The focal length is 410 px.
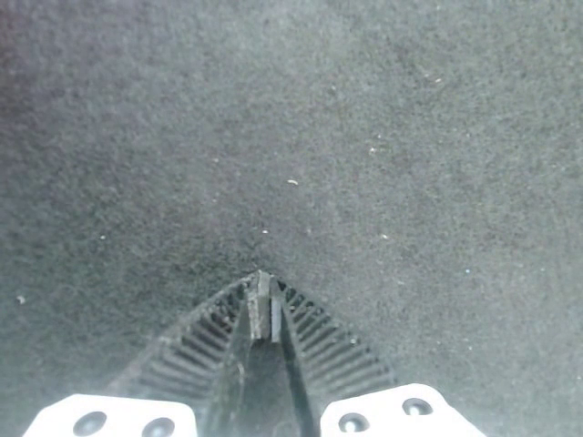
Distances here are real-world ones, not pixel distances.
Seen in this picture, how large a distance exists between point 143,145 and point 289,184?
0.05 meters

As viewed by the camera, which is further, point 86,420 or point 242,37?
point 242,37

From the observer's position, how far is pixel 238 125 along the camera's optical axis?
0.14 meters

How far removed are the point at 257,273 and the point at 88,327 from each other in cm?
5.5

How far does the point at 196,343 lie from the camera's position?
9.4 cm

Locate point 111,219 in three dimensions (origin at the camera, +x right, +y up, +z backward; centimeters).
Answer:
(-5.8, -0.2, -13.7)

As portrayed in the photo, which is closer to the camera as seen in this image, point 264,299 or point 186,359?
point 186,359

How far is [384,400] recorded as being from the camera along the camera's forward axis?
7.9 cm

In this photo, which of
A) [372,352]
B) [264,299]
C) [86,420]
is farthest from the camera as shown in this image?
[264,299]

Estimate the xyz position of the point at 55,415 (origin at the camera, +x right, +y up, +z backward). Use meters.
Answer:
(-0.041, -0.036, -0.073)

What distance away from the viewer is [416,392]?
0.263 ft

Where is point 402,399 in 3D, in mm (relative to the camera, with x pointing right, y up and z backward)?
(22, -35, -79)

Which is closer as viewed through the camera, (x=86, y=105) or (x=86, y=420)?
(x=86, y=420)

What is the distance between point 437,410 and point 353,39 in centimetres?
11.4

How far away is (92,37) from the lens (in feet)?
0.42

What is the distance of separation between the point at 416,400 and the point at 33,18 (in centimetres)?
14.4

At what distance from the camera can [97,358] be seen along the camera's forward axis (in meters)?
0.13

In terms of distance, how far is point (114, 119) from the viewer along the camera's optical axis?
133mm

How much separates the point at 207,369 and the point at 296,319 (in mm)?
26

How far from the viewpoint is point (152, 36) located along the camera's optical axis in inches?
5.08

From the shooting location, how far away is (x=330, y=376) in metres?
0.09

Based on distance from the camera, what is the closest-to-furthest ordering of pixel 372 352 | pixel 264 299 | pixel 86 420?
pixel 86 420
pixel 372 352
pixel 264 299

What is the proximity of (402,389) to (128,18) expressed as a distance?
126 mm
